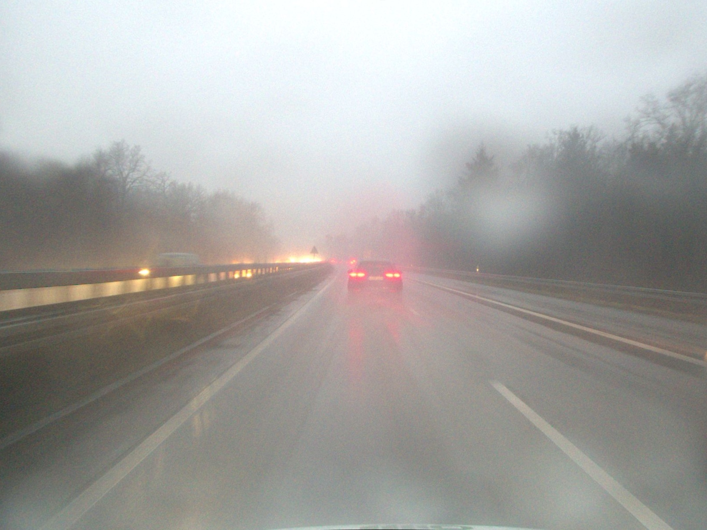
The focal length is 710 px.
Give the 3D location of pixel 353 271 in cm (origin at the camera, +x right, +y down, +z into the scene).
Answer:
(2, 19, 2281)

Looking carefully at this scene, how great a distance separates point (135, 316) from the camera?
1018 cm

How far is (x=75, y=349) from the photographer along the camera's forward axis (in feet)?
29.3

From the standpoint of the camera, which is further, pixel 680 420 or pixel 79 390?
pixel 79 390

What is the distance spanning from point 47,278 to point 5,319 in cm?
64

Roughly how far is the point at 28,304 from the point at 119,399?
6.54 feet

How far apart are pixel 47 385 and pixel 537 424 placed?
483 centimetres

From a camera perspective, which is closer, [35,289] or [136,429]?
[136,429]

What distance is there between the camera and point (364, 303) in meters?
22.5

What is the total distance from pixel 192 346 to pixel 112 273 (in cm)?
178

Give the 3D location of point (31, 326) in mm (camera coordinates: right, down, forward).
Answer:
(-3250, 592, 7334)

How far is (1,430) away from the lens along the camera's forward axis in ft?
19.0

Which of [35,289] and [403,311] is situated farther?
[403,311]

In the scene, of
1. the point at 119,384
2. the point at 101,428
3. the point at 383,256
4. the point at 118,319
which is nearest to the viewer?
the point at 101,428

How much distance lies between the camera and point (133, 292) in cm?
1213

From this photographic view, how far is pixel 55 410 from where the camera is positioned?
671 centimetres

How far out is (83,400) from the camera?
732cm

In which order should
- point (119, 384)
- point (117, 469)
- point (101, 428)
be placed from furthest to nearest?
1. point (119, 384)
2. point (101, 428)
3. point (117, 469)

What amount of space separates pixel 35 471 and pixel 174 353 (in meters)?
5.57

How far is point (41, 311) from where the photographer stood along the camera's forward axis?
8.94 metres

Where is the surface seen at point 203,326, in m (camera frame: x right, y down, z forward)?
(-2.95, 1.15, 14.21)

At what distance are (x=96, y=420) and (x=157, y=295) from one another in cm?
626

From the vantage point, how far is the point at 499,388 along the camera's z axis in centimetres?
863
